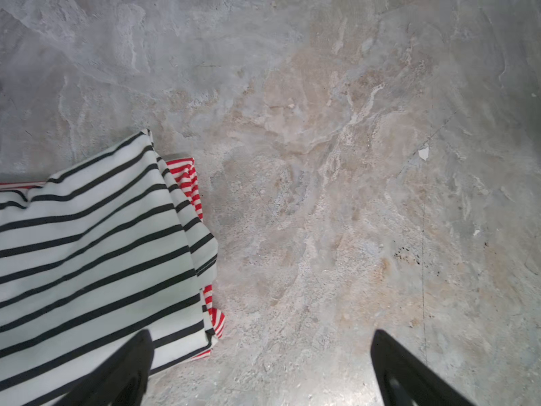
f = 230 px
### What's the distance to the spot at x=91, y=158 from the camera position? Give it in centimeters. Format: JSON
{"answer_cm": 20.4}

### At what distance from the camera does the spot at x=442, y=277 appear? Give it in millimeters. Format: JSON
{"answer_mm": 271}

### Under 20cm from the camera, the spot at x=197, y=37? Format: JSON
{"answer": false}

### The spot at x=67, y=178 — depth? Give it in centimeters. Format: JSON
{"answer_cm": 19.7}

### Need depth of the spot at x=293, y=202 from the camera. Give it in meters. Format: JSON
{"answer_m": 0.268}

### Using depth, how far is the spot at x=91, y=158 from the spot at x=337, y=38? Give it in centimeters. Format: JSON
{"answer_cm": 36.6}

